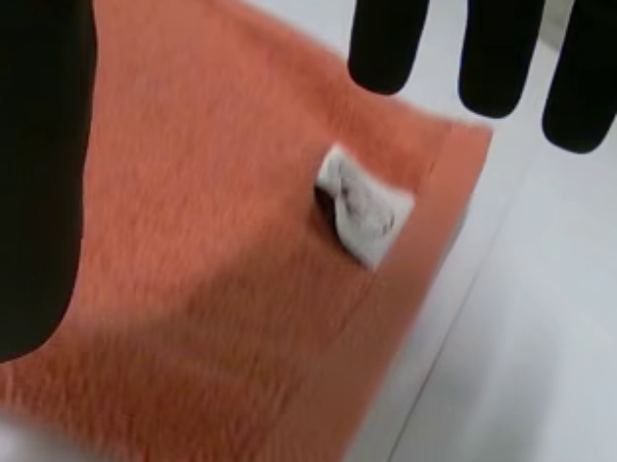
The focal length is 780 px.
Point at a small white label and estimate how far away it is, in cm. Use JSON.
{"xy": [363, 206], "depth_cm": 25.4}
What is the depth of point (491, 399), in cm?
23.2
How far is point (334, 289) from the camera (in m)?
0.225
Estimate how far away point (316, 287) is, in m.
0.222
